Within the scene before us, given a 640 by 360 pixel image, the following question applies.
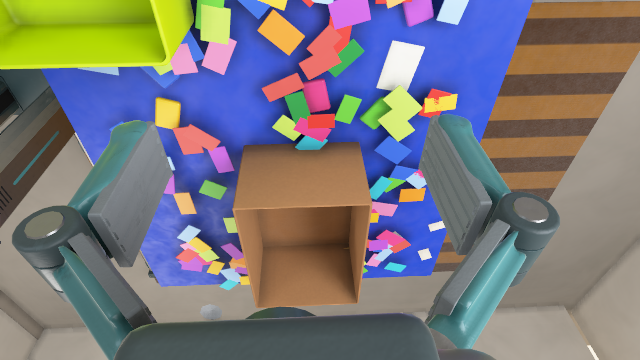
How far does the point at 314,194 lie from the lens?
0.636 m

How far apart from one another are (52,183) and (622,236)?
321.3 cm

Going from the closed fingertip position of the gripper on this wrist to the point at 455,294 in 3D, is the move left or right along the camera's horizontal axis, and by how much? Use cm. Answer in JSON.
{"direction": "right", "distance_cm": 3.8}

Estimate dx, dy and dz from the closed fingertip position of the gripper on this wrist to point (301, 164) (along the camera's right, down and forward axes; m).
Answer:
(-0.027, -0.016, 0.561)

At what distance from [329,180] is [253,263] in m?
0.278

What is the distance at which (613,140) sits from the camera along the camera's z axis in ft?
5.629

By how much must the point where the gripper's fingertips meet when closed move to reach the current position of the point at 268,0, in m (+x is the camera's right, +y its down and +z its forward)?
(-0.068, -0.254, 0.403)

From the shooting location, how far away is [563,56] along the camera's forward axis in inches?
55.49

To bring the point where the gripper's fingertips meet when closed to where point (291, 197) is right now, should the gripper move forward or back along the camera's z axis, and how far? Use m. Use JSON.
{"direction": "forward", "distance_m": 0.495}

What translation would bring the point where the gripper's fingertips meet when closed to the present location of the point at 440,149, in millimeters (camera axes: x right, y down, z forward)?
(49, 3, -15)

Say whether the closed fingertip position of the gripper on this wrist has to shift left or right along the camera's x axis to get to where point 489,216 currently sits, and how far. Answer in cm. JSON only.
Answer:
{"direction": "right", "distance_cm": 5.8}

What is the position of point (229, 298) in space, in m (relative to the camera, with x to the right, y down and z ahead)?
(-0.629, 0.823, 2.511)

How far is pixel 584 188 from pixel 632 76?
2.157 ft

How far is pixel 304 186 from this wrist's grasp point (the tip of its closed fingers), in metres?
0.516

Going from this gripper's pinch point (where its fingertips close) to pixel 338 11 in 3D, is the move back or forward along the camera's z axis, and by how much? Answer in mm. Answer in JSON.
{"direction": "forward", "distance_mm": 418}

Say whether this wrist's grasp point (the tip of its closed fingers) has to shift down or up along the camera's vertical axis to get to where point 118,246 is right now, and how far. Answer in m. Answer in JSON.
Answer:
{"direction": "down", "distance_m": 0.032}

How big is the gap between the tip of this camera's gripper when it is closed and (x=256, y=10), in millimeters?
486

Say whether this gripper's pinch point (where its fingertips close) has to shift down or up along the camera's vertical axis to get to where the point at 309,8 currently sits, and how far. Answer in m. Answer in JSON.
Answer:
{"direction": "up", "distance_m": 0.258}

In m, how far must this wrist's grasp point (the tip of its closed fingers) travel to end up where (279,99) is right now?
0.563

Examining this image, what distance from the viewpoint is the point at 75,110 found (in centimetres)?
67.3
